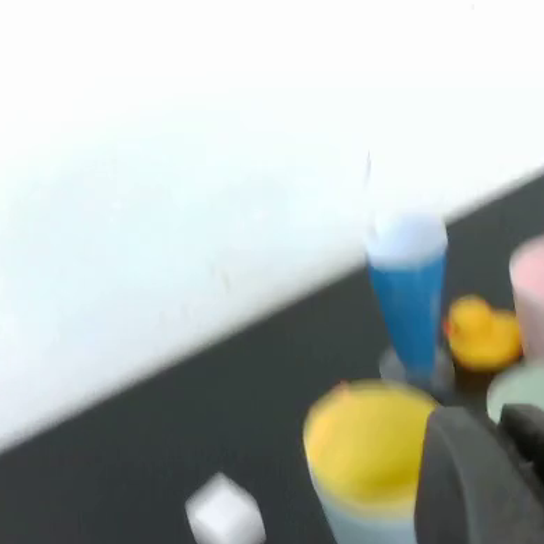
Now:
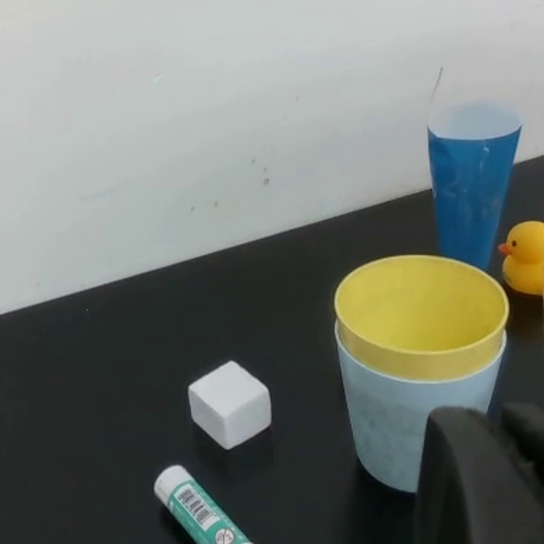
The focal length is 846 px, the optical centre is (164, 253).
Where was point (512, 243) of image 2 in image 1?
[454, 323]
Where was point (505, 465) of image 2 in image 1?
on the gripper
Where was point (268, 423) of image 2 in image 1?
[264, 538]
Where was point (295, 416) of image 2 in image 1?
[284, 523]
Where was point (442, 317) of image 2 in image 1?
[400, 443]
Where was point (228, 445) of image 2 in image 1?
out of view
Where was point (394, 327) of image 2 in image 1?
[360, 456]
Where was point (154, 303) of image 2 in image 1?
[140, 410]
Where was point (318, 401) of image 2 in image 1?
[303, 503]
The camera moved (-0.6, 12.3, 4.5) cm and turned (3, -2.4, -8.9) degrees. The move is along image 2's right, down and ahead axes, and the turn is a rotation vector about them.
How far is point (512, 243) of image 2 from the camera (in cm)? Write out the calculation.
Match in image 1: (454, 323)
Lens distortion: small
With the camera's turn undone = (454, 323) rotated by (-3, 2.4, 8.9) degrees = (478, 417)
Parallax in y = 417 − 243 = 174 px
Pixels from centre = 417 − 253 = 164 px
Depth = (focal length × move down − pixels from centre × move ahead) ÷ parallax = (846 × 12.3 − 164 × 4.5) ÷ 174 = (10405.8 − 738) ÷ 174 = 9667.8 ÷ 174 = 55.6 cm
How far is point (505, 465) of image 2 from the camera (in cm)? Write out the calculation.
Match in image 1: it moves with the camera, so can't triangulate
Depth by eye ≈ 9.5 cm
